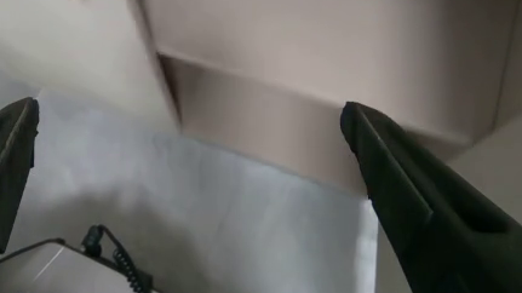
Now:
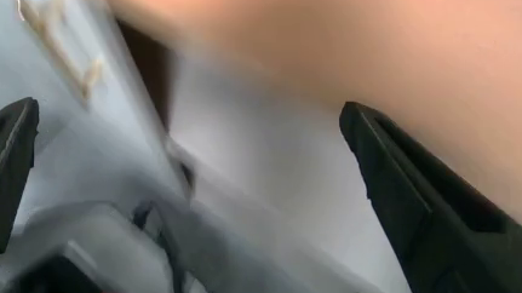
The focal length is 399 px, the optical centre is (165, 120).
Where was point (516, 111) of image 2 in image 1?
out of view
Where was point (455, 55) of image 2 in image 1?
out of view
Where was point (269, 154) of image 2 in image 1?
[252, 32]
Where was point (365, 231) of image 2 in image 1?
[362, 73]
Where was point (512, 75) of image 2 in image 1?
out of view
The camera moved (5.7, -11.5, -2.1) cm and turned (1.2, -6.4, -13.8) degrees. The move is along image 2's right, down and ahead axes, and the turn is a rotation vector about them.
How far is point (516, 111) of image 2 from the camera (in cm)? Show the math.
Match in image 1: out of view, so can't triangulate
Estimated depth ≈ 16.7 cm
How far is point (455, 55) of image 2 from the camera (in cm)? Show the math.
Match in image 1: out of view, so can't triangulate
Estimated depth ≈ 18.4 cm
